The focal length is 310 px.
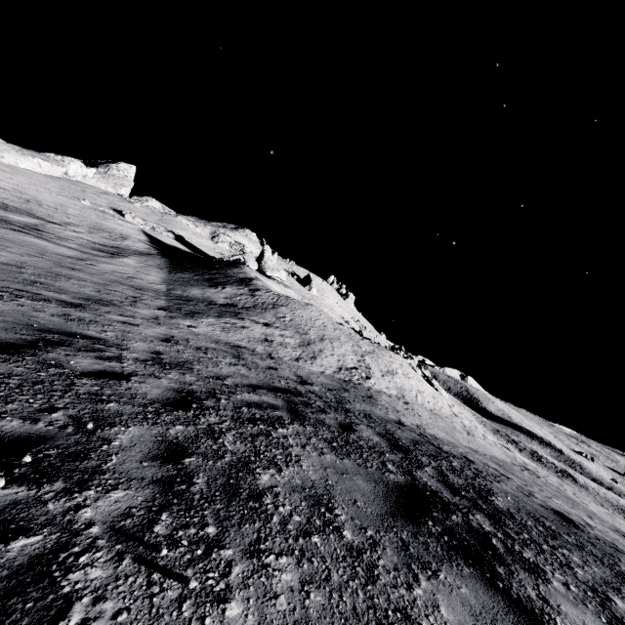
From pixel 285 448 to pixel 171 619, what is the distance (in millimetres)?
2507

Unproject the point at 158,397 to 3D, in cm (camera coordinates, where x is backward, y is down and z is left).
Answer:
(-396, 108, 195)

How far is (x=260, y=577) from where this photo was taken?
5.80 ft

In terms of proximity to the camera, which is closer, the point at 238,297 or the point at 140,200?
the point at 238,297

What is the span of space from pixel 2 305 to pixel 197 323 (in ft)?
19.3

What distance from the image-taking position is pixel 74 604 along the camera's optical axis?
4.22 ft

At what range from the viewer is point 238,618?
149cm

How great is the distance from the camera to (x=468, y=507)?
4180mm

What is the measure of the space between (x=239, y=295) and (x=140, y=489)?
1685 centimetres

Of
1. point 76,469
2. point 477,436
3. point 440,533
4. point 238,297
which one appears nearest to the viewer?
point 76,469

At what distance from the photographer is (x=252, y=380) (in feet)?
23.9

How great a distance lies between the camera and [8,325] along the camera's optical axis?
14.9ft

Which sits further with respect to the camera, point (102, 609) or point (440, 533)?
point (440, 533)

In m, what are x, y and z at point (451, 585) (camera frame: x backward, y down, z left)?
(-2.35, 2.06, -1.05)

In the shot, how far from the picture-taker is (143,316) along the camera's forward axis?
30.1ft

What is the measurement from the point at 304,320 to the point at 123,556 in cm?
1767

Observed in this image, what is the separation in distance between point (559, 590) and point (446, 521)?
101 centimetres

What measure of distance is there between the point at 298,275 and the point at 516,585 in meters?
59.5

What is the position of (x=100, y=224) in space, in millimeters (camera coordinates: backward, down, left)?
(-26812, -7583, 18224)

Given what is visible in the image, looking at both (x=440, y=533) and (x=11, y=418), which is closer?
(x=11, y=418)

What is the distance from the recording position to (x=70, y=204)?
90.2ft

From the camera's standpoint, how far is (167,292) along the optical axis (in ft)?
49.5

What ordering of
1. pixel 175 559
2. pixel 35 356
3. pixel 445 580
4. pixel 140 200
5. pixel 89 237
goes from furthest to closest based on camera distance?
pixel 140 200 > pixel 89 237 > pixel 35 356 > pixel 445 580 > pixel 175 559
